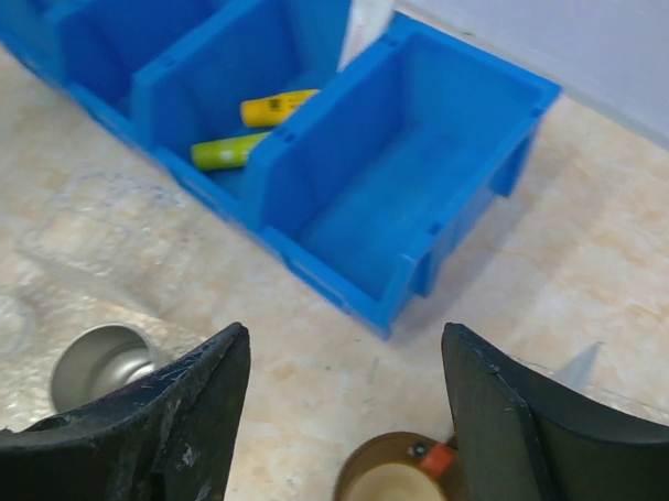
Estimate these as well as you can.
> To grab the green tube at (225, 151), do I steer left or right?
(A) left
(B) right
A
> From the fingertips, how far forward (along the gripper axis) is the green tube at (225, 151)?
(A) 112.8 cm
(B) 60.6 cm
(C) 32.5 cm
C
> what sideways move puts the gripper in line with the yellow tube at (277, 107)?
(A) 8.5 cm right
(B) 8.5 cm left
B
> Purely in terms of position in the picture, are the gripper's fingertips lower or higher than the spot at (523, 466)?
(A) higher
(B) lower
A
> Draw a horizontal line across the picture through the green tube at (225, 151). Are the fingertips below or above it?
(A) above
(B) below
B
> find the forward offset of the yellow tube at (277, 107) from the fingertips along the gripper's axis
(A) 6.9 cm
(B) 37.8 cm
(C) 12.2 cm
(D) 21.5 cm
B
